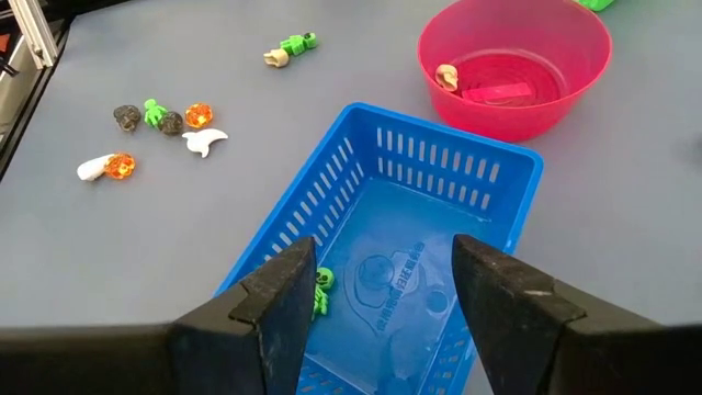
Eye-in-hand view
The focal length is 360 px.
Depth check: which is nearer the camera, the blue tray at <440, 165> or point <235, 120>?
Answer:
blue tray at <440, 165>
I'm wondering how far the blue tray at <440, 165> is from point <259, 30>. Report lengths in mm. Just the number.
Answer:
276
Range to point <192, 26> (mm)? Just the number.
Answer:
407
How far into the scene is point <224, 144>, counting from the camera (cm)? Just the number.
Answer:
30.0
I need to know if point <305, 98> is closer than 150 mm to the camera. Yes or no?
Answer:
no
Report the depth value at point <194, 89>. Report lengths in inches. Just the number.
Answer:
13.6
